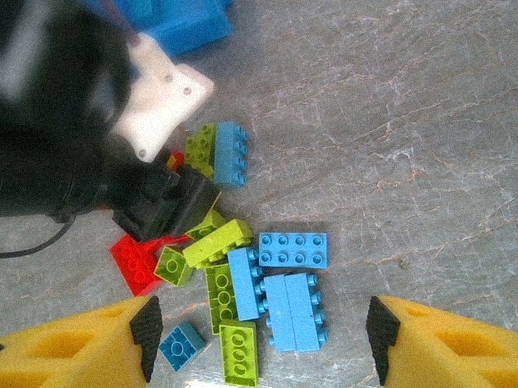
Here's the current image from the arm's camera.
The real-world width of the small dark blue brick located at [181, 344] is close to 4 cm.
